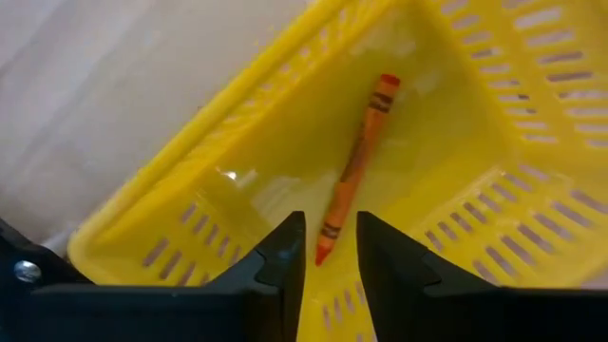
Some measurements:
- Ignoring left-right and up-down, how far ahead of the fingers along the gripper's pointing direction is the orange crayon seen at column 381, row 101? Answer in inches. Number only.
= 1.3
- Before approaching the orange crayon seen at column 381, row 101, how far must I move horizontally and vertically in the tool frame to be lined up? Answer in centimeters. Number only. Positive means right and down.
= (+2.1, -4.0)
